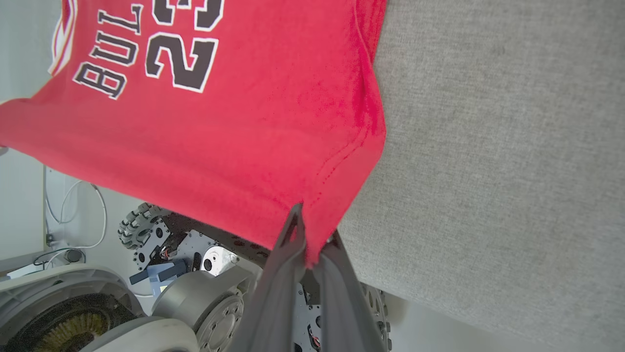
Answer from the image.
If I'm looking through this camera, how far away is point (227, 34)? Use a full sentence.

In camera coordinates, point (227, 34) has a depth of 16 centimeters.

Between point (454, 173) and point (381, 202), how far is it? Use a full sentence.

Point (381, 202) and point (454, 173) sit about 4 centimeters from each other.

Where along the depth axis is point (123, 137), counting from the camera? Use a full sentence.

From where the picture was taken, point (123, 137) is about 18 centimeters away.

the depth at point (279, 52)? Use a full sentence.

Looking through the camera, point (279, 52) is about 15 centimeters away.

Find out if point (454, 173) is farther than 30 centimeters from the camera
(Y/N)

N

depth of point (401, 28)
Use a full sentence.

Relative to the camera, point (401, 28) sits at a depth of 13 centimeters.

